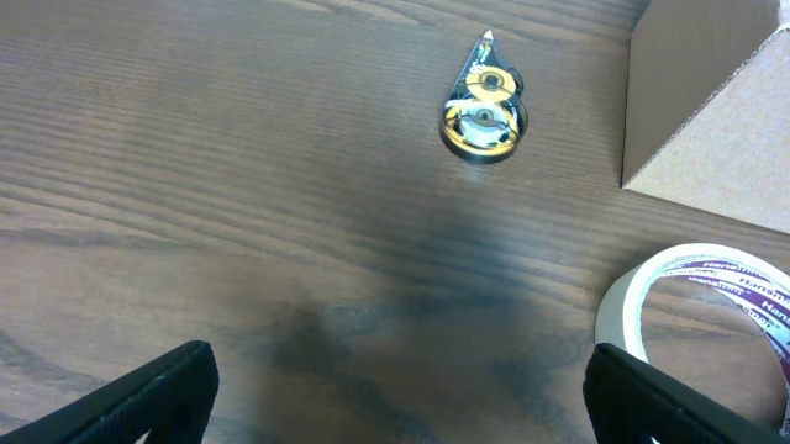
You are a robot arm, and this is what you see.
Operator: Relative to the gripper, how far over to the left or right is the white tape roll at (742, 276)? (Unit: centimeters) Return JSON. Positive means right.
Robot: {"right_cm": 15.2}
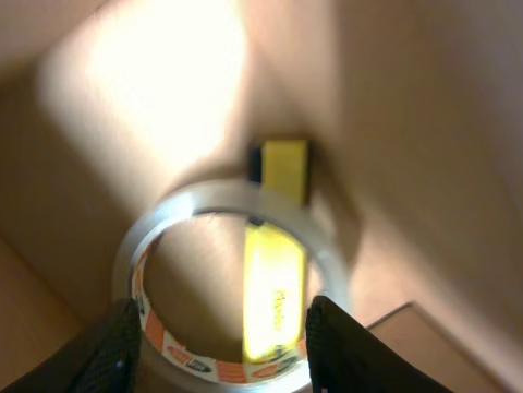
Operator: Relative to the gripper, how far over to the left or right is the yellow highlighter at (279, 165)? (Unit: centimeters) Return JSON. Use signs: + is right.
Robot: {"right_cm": 2.2}
